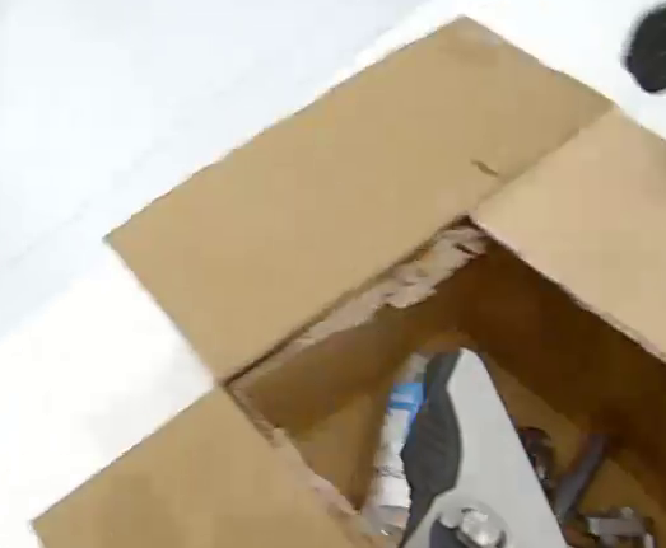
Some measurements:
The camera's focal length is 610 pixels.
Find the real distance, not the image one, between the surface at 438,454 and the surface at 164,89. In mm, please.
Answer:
1657 mm
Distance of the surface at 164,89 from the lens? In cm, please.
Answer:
161.9 cm
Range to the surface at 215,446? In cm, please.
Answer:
29.4 cm
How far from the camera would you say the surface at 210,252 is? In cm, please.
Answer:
35.4 cm
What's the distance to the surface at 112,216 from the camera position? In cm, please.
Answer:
138.3 cm
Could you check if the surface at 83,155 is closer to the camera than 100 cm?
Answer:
no
